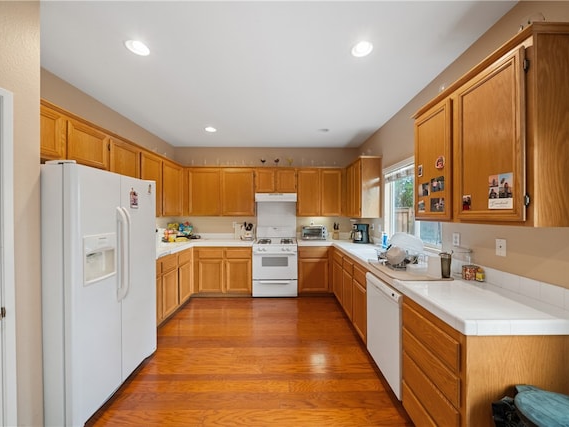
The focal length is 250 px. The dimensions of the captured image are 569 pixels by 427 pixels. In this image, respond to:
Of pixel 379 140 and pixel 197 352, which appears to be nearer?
pixel 197 352

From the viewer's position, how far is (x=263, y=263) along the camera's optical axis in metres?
4.05

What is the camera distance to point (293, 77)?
2.21 metres

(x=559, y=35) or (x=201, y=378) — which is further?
(x=201, y=378)

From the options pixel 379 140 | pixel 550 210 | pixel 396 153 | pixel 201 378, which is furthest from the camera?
pixel 379 140

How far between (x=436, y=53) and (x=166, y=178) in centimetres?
350

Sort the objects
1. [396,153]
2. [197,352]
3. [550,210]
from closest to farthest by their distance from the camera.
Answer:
[550,210], [197,352], [396,153]

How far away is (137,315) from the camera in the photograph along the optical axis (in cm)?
220

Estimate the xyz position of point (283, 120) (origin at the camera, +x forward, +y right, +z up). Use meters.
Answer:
(3.26, 0.00, 1.20)

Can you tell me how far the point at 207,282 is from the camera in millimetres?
4071

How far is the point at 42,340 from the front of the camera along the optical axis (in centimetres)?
158

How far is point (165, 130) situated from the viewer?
3758mm

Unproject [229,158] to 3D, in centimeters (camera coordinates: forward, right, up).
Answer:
(466, -99, 100)

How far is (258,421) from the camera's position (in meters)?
1.69

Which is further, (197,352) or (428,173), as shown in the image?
(197,352)

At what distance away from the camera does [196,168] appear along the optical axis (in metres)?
4.38

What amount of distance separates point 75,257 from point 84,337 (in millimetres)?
517

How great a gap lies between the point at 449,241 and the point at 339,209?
2.43 m

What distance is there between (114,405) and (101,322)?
65 cm

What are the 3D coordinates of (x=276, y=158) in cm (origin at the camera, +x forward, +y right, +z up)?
(463, -13, 100)

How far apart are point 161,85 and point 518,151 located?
2.72 metres

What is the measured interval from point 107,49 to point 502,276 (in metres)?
3.09

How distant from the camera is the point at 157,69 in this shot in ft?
7.01
